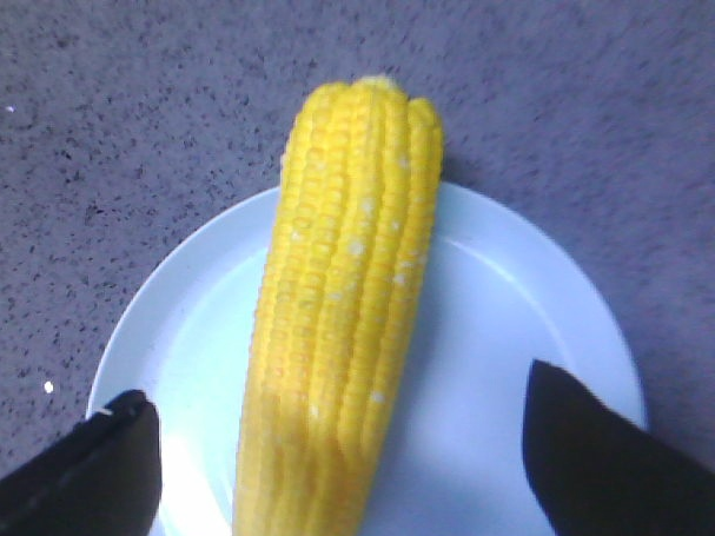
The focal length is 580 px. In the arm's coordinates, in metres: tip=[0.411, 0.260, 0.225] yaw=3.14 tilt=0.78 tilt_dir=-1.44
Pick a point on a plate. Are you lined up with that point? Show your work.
Plate: at (507, 300)
Going straight down, the gripper lands at: (376, 457)
Gap right in the image ≈ 0.048 m
Gap up in the image ≈ 0.054 m
Image right, in the arm's axes = (cos(yaw), sin(yaw)) = (cos(3.14), sin(3.14)) = (-1.000, 0.002)
Image up, in the arm's axes = (-sin(yaw), cos(yaw)) = (-0.002, -1.000)
Move = gap right · image right + gap up · image up = 0.048 · (-1.000, 0.002) + 0.054 · (-0.002, -1.000) = (-0.048, -0.054) m
Goal = tip + move = (0.411, 0.260) + (-0.048, -0.054) = (0.363, 0.206) m
Distance to move = √((-0.048)² + (-0.054)²) = 0.072 m
Lined up (within 0.02 m)? 0.072 ≥ 0.02, so no
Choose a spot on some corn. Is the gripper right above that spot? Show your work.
Corn: at (359, 176)
Going straight down, the gripper lands at: (376, 457)
Gap right in the image ≈ 0.002 m
Gap up in the image ≈ 0.074 m
Image right, in the arm's axes = (cos(yaw), sin(yaw)) = (cos(3.14), sin(3.14)) = (-1.000, 0.002)
Image up, in the arm's axes = (-sin(yaw), cos(yaw)) = (-0.002, -1.000)
Move = gap right · image right + gap up · image up = 0.002 · (-1.000, 0.002) + 0.074 · (-0.002, -1.000) = (-0.002, -0.074) m
Goal = tip + move = (0.411, 0.260) + (-0.002, -0.074) = (0.409, 0.186) m
Distance to move = √((-0.002)² + (-0.074)²) = 0.074 m
Lined up (within 0.02 m)? 0.074 ≥ 0.02, so no
